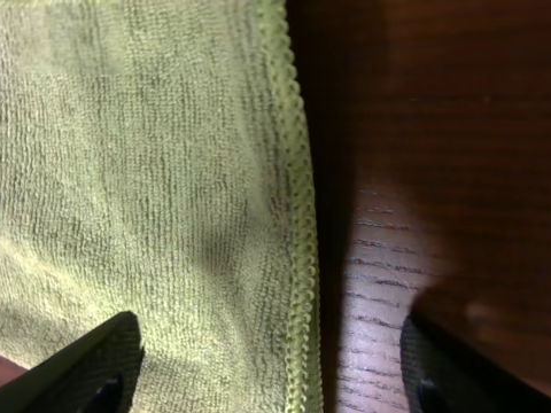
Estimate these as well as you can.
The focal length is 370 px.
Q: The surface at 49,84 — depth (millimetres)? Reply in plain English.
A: From the viewpoint of this photo, the surface at 49,84 is 115 mm away.
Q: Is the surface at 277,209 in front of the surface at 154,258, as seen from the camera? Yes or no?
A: Yes.
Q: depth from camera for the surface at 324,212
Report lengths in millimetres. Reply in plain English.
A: Measured from the camera, the surface at 324,212 is 96 mm away.
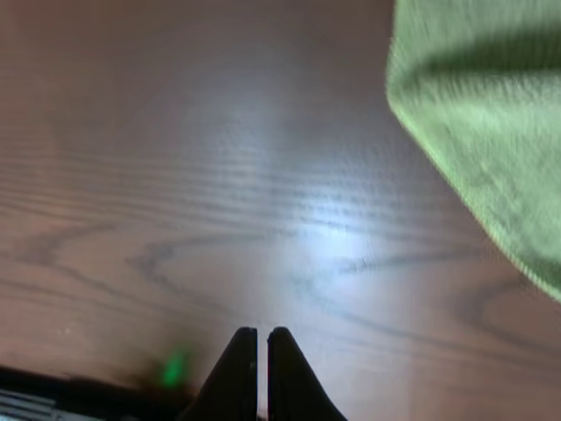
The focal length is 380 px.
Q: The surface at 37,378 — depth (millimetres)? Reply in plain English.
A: From the viewpoint of this photo, the surface at 37,378 is 386 mm away.
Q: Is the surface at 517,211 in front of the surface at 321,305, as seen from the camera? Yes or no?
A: Yes.
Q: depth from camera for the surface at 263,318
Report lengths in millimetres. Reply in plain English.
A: Measured from the camera, the surface at 263,318 is 266 mm away.
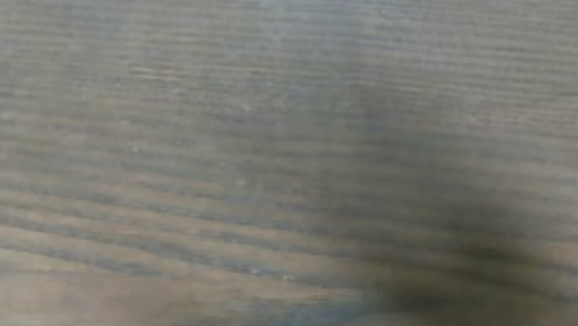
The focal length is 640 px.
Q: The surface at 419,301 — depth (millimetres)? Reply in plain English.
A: From the viewpoint of this photo, the surface at 419,301 is 193 mm away.
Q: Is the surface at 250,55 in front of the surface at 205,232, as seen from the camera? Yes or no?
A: No.
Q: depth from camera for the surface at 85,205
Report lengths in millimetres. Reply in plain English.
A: Measured from the camera, the surface at 85,205 is 213 mm away.
